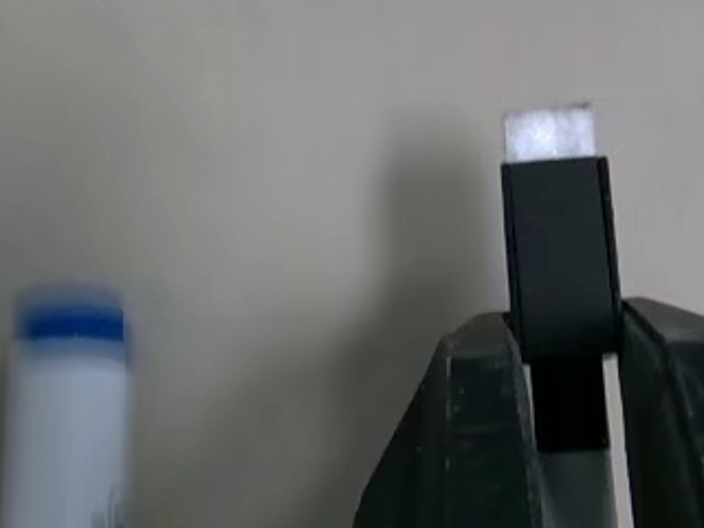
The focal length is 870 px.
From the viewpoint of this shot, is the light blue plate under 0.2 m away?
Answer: I can't tell, because I don't see any light blue plate.
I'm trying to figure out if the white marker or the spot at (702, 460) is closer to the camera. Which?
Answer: the spot at (702, 460)
